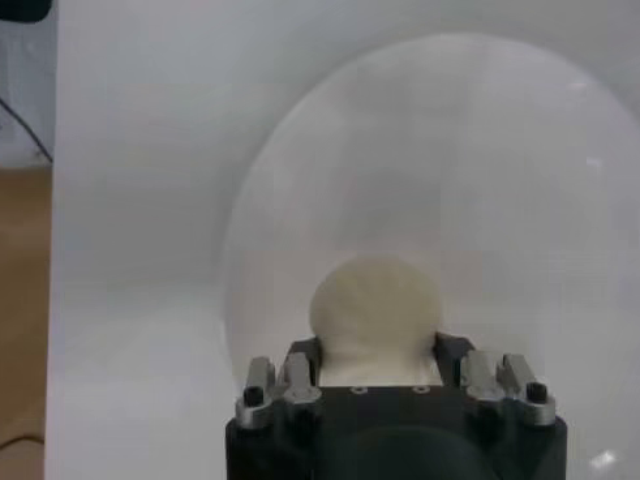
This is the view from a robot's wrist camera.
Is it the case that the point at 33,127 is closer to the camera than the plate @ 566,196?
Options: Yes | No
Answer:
No
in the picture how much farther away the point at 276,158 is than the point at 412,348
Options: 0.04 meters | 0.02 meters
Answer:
0.04 meters
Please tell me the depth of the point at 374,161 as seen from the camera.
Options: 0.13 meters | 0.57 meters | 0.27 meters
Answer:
0.27 meters
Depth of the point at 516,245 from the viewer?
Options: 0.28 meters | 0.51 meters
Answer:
0.28 meters
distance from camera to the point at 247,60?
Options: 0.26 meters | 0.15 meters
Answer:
0.26 meters
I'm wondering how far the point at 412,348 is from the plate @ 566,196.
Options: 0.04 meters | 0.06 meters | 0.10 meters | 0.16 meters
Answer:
0.16 meters
